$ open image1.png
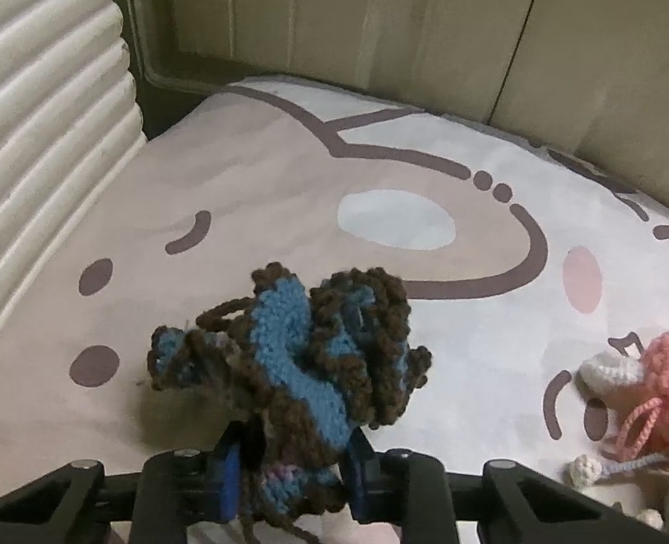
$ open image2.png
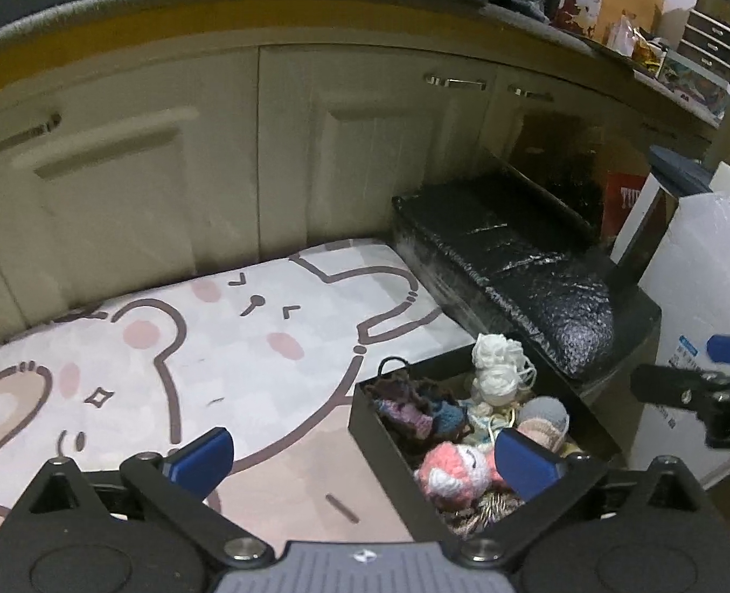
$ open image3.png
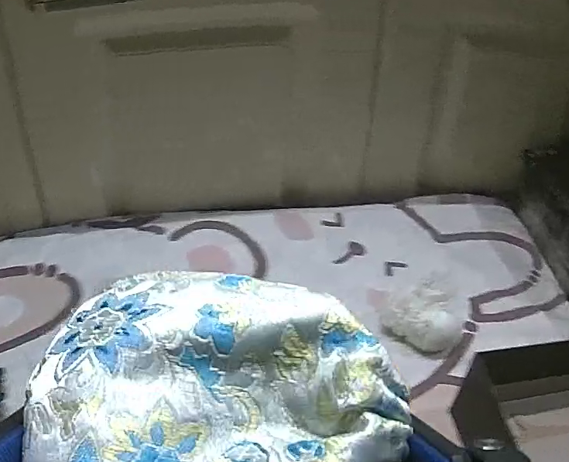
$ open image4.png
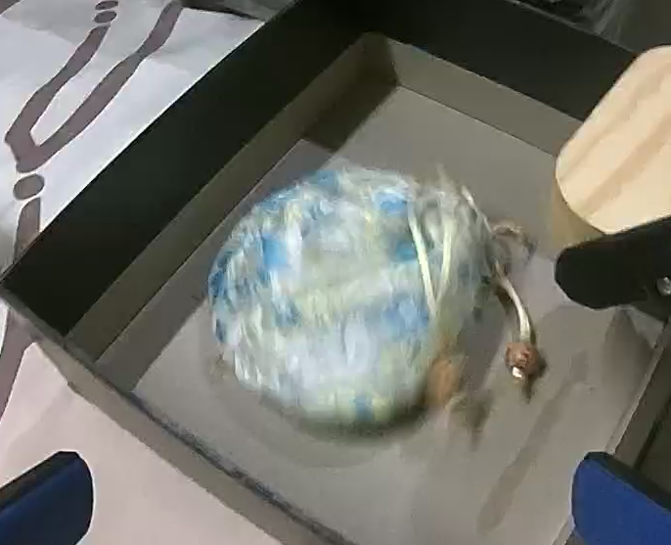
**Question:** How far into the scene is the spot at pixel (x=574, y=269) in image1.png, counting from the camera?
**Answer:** Roughly 25.3 cm

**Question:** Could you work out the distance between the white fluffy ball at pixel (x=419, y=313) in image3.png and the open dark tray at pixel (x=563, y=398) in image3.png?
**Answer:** Roughly 15.6 cm

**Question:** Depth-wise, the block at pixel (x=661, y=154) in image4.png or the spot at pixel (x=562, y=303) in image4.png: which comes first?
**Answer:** The block at pixel (x=661, y=154) in image4.png

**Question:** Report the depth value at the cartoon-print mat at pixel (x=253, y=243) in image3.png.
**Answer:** Roughly 58.9 cm

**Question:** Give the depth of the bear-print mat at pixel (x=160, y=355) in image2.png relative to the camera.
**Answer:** Roughly 40.5 cm

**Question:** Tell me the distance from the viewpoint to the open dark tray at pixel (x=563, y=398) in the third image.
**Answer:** Roughly 45.7 cm

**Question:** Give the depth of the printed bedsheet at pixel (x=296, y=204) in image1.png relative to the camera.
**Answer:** Roughly 25.8 cm

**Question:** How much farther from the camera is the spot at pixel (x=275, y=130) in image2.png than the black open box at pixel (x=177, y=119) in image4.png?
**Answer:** 19.9 cm

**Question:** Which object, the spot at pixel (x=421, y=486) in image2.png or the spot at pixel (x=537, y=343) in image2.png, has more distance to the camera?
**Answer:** The spot at pixel (x=537, y=343) in image2.png

